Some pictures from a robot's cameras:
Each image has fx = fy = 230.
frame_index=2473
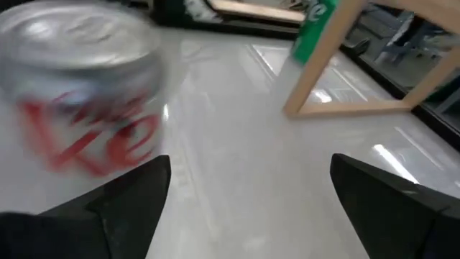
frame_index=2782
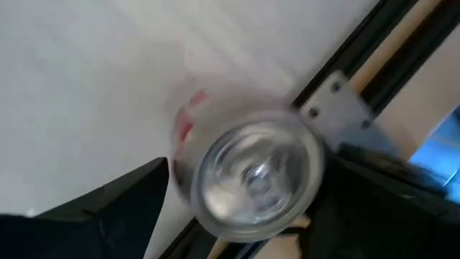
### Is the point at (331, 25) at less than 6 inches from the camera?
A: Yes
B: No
B

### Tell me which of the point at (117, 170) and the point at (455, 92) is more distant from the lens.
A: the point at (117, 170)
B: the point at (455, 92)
B

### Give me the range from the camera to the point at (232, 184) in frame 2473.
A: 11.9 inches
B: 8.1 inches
B

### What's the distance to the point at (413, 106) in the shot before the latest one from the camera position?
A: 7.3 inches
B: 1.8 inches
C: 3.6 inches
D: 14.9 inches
D

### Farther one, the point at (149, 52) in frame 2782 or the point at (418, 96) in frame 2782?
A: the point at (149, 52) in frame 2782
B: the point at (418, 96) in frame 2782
B

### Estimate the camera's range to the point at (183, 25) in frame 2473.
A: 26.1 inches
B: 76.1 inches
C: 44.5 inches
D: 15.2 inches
D

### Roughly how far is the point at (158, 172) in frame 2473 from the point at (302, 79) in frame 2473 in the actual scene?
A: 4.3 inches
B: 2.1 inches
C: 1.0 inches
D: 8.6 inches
D

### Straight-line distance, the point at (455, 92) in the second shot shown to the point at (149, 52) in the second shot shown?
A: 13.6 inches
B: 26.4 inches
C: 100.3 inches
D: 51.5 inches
A

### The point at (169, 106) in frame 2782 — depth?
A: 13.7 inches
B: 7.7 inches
B

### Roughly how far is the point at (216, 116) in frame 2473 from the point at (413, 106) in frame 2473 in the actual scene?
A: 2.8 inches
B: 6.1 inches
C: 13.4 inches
C

